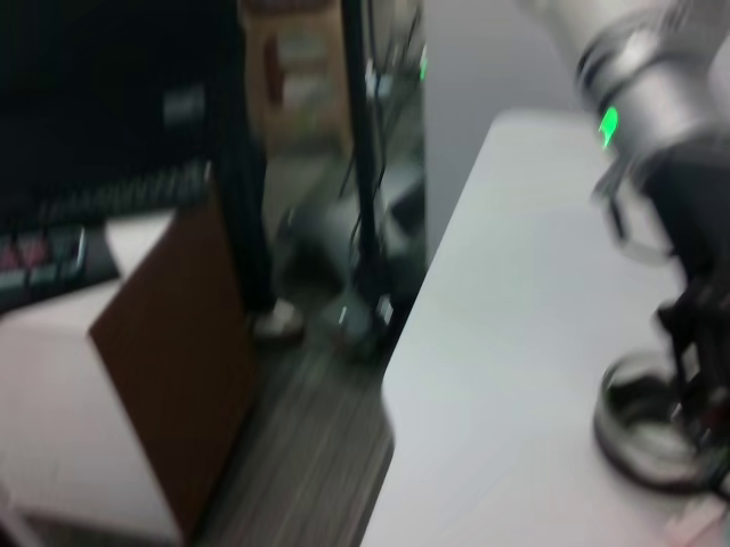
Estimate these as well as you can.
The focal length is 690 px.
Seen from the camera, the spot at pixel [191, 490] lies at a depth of 106.3 centimetres.
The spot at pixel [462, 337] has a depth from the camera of 45.6 centimetres.
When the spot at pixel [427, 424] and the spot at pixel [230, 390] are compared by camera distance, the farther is the spot at pixel [230, 390].
